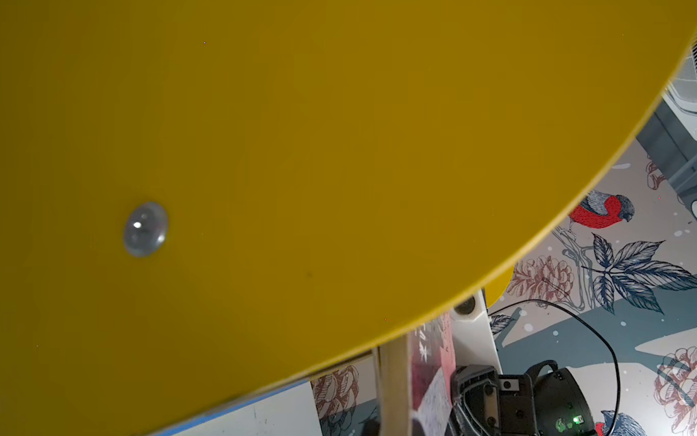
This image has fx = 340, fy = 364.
Camera distance of the yellow panel at (273,125)? Reply in plain English.
Along the camera's viewing axis, the yellow panel at (273,125) is 6.8 centimeters out.
Camera distance of pixel (2,81)? Reply in plain English.
Along the camera's viewing axis, pixel (2,81) is 10.4 centimeters out.
Camera distance of pixel (3,78)? Reply in plain English.
Along the camera's viewing axis, pixel (3,78) is 10.4 centimeters out.
Camera distance of pixel (197,301)? Reply in plain English.
Along the camera's viewing axis, pixel (197,301) is 6.7 centimeters out.
